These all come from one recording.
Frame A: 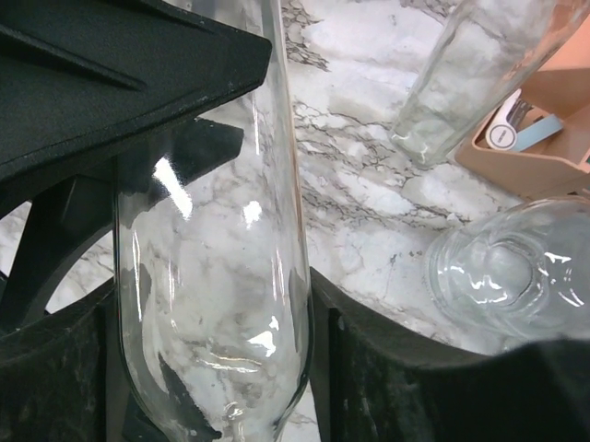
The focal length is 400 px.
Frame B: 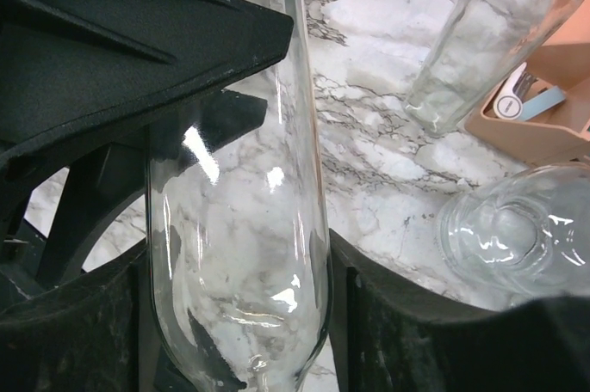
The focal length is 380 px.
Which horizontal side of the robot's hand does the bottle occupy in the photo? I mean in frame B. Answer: right
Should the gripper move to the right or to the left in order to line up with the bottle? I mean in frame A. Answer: right
